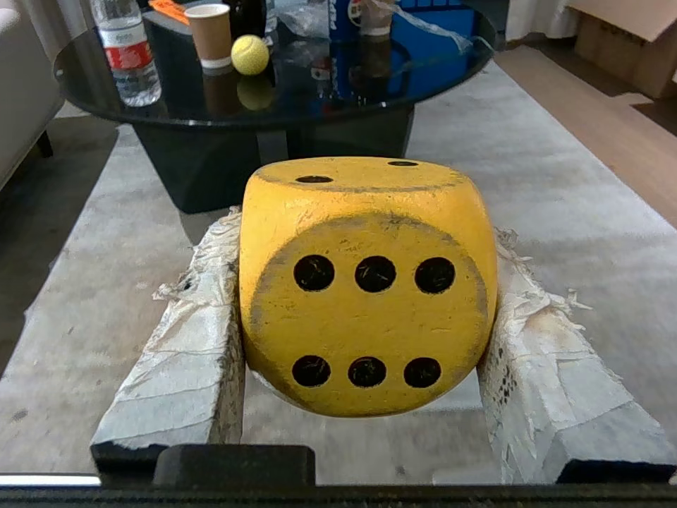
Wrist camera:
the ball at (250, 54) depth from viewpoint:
76.9 cm
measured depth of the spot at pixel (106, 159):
147.8 cm
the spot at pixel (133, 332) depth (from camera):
93.1 cm
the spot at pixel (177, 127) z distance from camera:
68.4 cm
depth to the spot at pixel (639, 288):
100.0 cm
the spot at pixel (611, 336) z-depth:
90.7 cm
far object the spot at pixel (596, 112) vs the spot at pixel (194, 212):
the spot at pixel (596, 112)
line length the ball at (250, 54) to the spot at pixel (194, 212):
56.4 cm
